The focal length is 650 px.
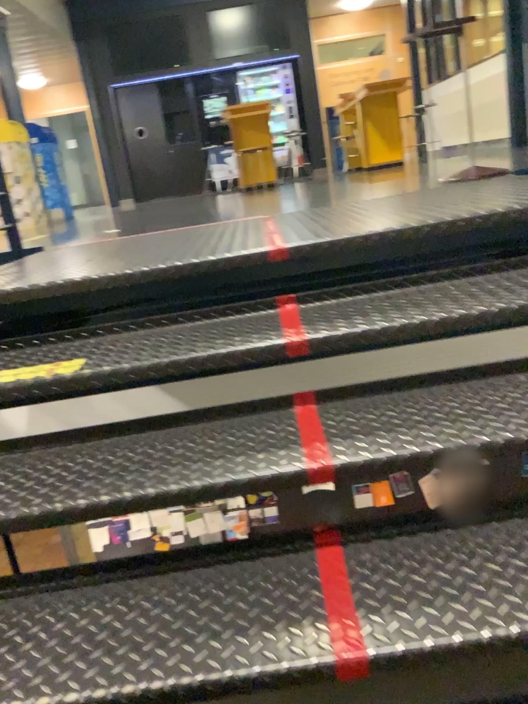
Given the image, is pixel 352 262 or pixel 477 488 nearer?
pixel 477 488

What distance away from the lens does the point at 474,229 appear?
1.77m

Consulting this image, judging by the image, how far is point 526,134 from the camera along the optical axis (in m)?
2.79

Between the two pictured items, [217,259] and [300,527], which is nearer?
[300,527]

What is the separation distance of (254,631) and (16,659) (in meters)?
0.40

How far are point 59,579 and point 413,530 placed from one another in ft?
2.27

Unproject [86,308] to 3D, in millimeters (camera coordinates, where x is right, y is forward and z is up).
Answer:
(-510, 1879, 126)

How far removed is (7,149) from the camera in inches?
109

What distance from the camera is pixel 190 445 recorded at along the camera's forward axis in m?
1.40

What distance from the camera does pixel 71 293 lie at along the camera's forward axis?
177 cm

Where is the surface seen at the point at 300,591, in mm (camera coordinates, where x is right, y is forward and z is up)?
(63, 1143, -417)

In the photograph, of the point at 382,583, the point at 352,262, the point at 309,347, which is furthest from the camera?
the point at 352,262

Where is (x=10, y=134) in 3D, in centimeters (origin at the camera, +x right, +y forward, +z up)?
(-109, 278, 93)

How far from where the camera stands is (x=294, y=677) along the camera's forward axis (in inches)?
38.9

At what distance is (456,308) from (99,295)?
0.95 metres

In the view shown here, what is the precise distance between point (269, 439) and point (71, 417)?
126 cm

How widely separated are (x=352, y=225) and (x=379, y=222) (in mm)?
96

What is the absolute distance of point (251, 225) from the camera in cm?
242

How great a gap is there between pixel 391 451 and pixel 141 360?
61 centimetres

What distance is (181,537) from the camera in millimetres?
1267

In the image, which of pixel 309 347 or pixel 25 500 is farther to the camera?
pixel 309 347

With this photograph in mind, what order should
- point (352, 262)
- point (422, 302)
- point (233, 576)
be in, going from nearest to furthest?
point (233, 576) → point (422, 302) → point (352, 262)

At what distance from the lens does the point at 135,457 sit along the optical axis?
139 cm
